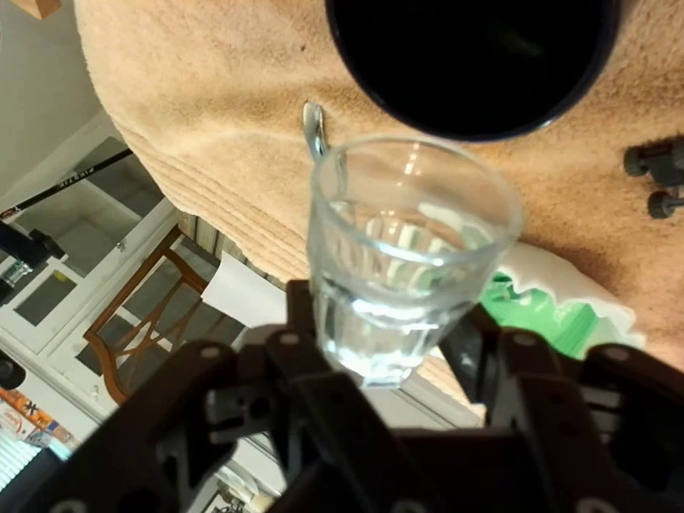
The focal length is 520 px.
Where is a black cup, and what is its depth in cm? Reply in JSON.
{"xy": [476, 68], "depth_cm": 19.0}
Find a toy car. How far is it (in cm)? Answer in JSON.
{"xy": [665, 159], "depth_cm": 22.1}
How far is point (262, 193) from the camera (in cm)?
46.6
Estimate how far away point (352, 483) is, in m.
0.07
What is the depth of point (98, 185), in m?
3.01
